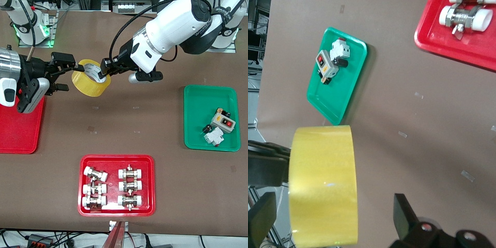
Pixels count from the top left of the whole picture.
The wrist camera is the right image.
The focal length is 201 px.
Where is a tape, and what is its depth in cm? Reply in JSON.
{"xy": [322, 186], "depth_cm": 14.7}
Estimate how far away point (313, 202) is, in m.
0.15
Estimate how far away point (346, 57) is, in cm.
74.5
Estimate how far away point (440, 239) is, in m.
0.10
